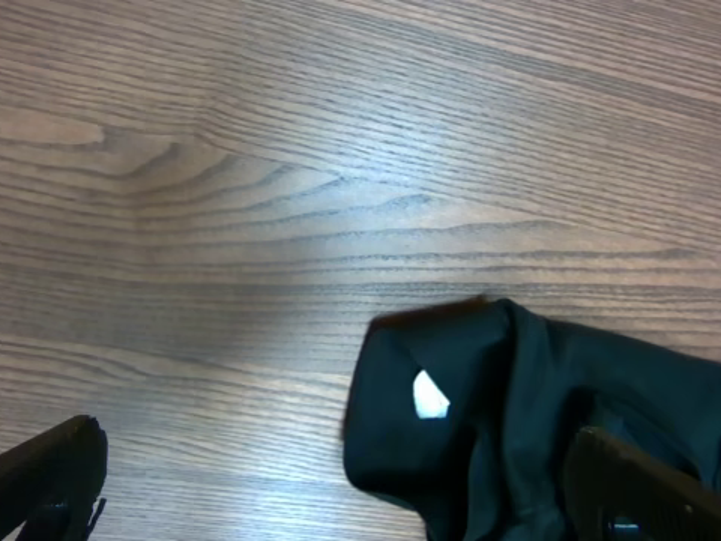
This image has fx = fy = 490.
Prompt: Compared with point x=2, y=155, is point x=143, y=486 farther from the camera? True or false?
Response: True.

Prompt: Tell me: point x=53, y=347 or point x=68, y=517, which is nearer the camera?
Response: Point x=68, y=517.

Prompt: How far from the camera would you say point x=146, y=251 is?
Response: 271 mm.

